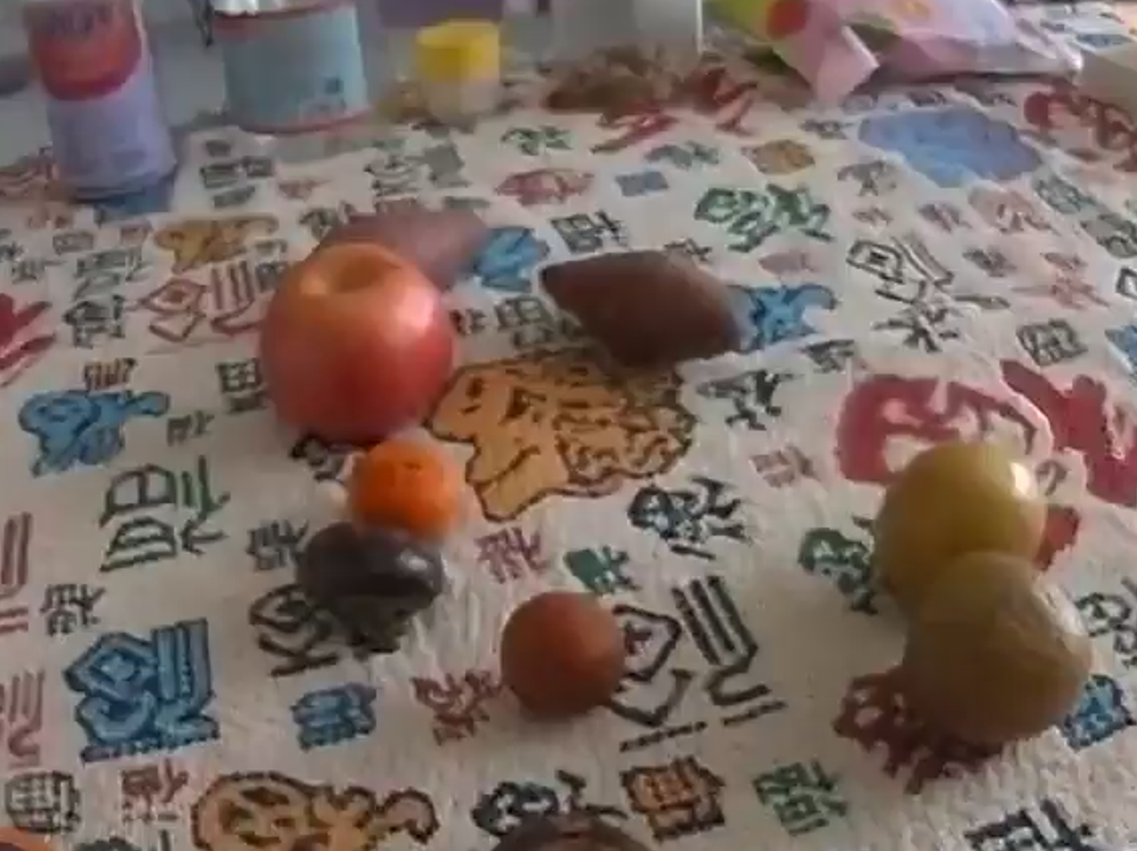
(1) In the image, which direction should the brown round fruit at [561, 653] be nudged to increase its distance from the red apple at [359, 334], left or right?
Solution: Right.
(2) Which way would a fan aimed from the brown round fruit at [561, 653] at the red apple at [359, 334] push the air, right or left as seen by the camera?
Solution: Left.
